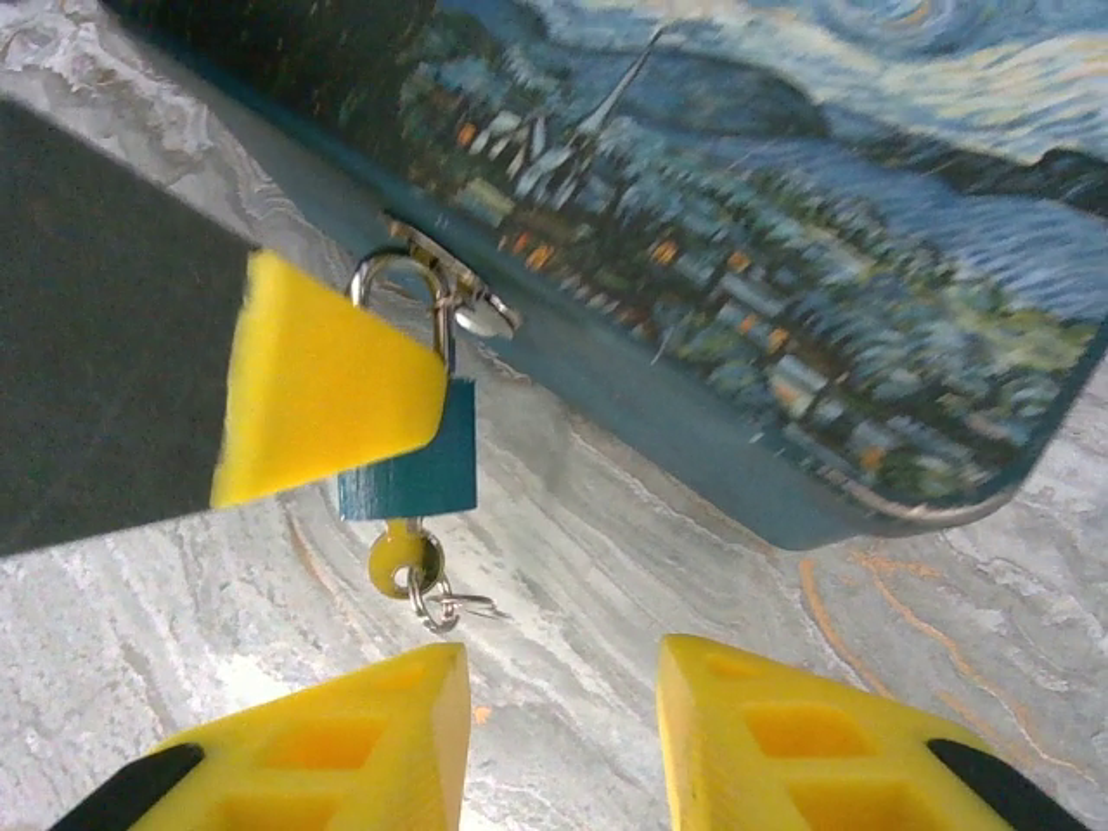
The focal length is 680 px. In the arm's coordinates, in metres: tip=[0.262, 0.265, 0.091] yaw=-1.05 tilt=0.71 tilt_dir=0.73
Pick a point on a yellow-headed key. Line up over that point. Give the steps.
Yellow-headed key: at (399, 554)
Where the gripper would land: (618, 632)
Gap right in the image ~ -0.028 m
Gap up in the image ~ 0.016 m
Image right, in the arm's axes = (cos(yaw), sin(yaw)) = (cos(-1.05), sin(-1.05)) = (0.498, -0.867)
Image up, in the arm's axes = (-sin(yaw), cos(yaw)) = (0.867, 0.498)
Move = gap right * image right + gap up * image up = -0.028 * (0.498, -0.867) + 0.016 * (0.867, 0.498) = (0.000, 0.032) m
Goal = tip + move = (0.262, 0.265) + (0.000, 0.032) = (0.262, 0.297) m
Length of the move = sqrt(0.000**2 + 0.032**2) = 0.032 m
Lined up to begin with (within 0.02 m)? 0.032 >= 0.02, so no
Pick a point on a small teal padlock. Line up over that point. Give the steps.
Small teal padlock: at (416, 476)
Where the gripper would land: (618, 632)
Gap right in the image ~ -0.028 m
Gap up in the image ~ 0.030 m
Image right, in the arm's axes = (cos(yaw), sin(yaw)) = (cos(-1.05), sin(-1.05)) = (0.498, -0.867)
Image up, in the arm's axes = (-sin(yaw), cos(yaw)) = (0.867, 0.498)
Move = gap right * image right + gap up * image up = -0.028 * (0.498, -0.867) + 0.030 * (0.867, 0.498) = (0.012, 0.039) m
Goal = tip + move = (0.262, 0.265) + (0.012, 0.039) = (0.274, 0.304) m
Length of the move = sqrt(0.012**2 + 0.039**2) = 0.041 m
Lined up to begin with (within 0.02 m)? 0.041 >= 0.02, so no
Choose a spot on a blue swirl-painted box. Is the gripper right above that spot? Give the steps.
Blue swirl-painted box: at (779, 260)
Where the gripper would land: (618, 632)
Gap right in the image ~ 0.032 m
Gap up in the image ~ 0.056 m
Image right, in the arm's axes = (cos(yaw), sin(yaw)) = (cos(-1.05), sin(-1.05)) = (0.498, -0.867)
Image up, in the arm's axes = (-sin(yaw), cos(yaw)) = (0.867, 0.498)
Move = gap right * image right + gap up * image up = 0.032 * (0.498, -0.867) + 0.056 * (0.867, 0.498) = (0.064, 0.000) m
Goal = tip + move = (0.262, 0.265) + (0.064, 0.000) = (0.326, 0.265) m
Length of the move = sqrt(0.064**2 + 0.000**2) = 0.064 m
Lined up (within 0.02 m)? 0.064 >= 0.02, so no
